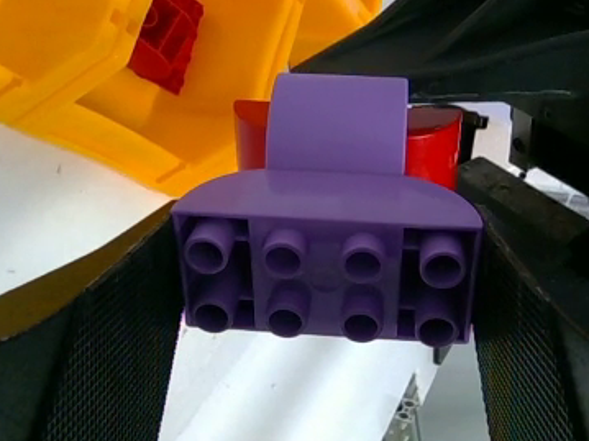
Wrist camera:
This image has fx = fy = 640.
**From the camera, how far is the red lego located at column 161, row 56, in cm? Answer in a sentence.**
I'd say 37.0 centimetres.

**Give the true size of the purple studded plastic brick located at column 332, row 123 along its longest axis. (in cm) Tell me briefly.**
3.1 centimetres end to end.

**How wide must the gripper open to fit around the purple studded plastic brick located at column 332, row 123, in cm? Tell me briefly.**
2.2 centimetres wide.

